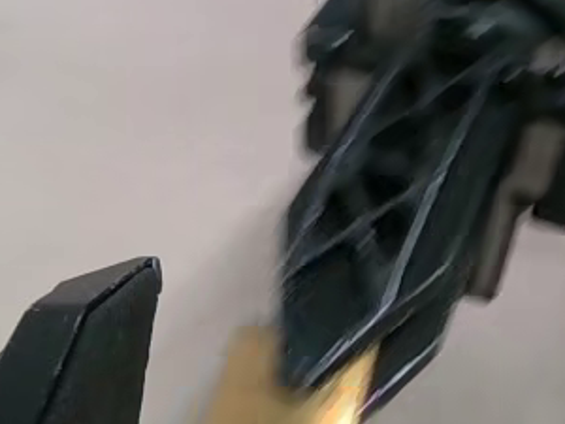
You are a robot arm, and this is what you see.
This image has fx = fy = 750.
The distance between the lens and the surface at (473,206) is 5 inches.
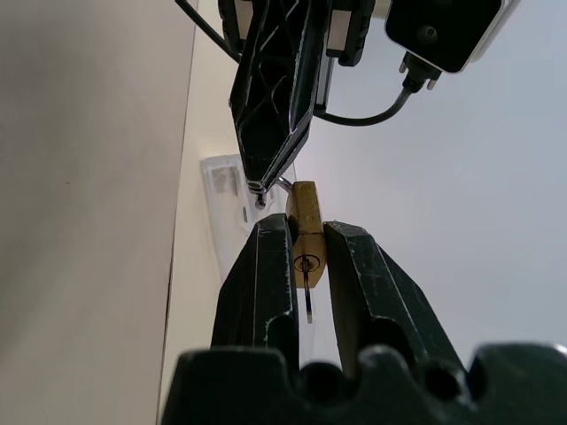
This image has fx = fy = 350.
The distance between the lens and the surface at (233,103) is 4 inches.
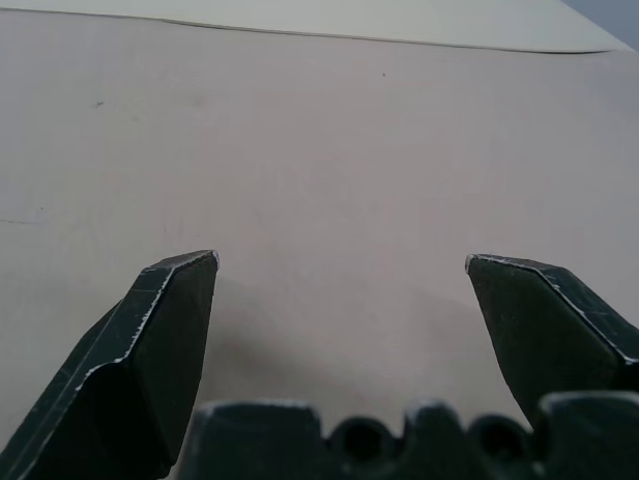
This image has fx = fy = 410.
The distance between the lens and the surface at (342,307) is 5 inches.
